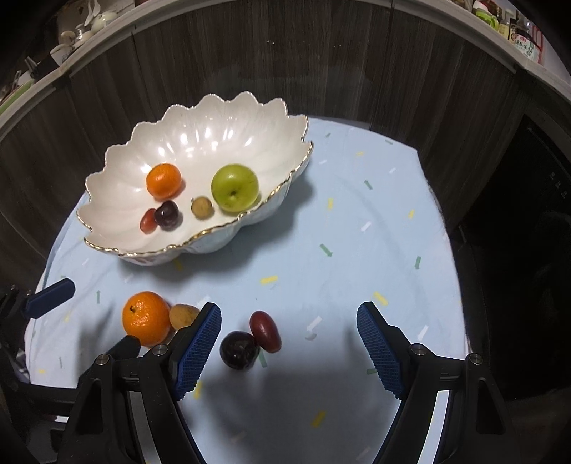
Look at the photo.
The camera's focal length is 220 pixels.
estimated depth of the spot at pixel (206, 169): 27.0 centimetres.
depth of the spot at pixel (167, 298): 17.8 centimetres.
camera range to the spot at pixel (279, 65): 35.5 centimetres.
the spot at pixel (444, 86) to the spot at pixel (213, 78) straight line: 53.4 centimetres.
line length the spot at pixel (243, 156) to the spot at pixel (167, 298): 20.4 centimetres.
the spot at pixel (444, 86) distance from lens: 30.2 centimetres.
